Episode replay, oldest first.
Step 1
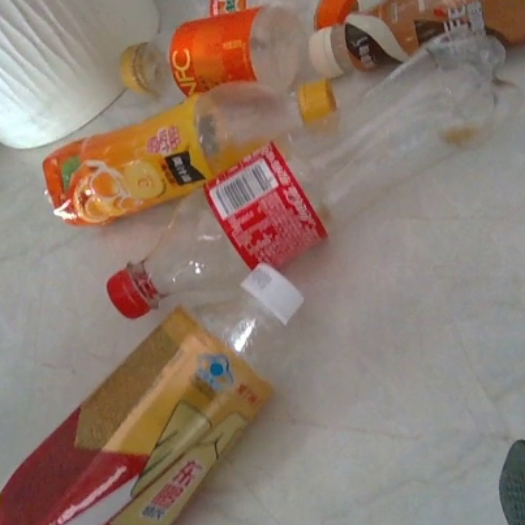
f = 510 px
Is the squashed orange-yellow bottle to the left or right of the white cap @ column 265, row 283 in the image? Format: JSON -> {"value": "left"}
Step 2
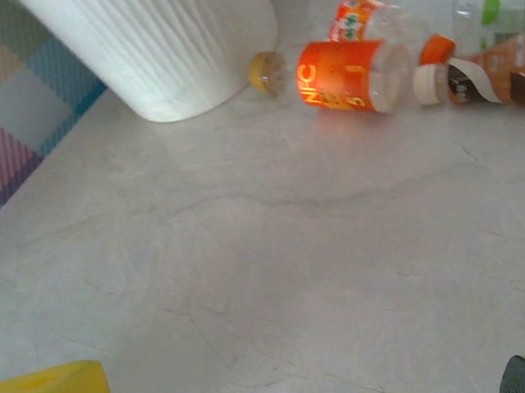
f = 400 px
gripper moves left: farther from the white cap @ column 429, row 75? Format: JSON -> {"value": true}
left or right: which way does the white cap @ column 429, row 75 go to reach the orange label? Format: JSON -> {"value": "left"}
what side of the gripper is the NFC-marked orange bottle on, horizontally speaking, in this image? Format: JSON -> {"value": "right"}
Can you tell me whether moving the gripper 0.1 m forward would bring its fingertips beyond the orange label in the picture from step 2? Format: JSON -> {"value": false}
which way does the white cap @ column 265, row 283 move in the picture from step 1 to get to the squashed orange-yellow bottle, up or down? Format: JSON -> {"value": "up"}
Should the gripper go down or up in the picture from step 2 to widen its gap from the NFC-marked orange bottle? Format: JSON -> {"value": "down"}
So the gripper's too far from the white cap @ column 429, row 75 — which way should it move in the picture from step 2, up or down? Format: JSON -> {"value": "up"}
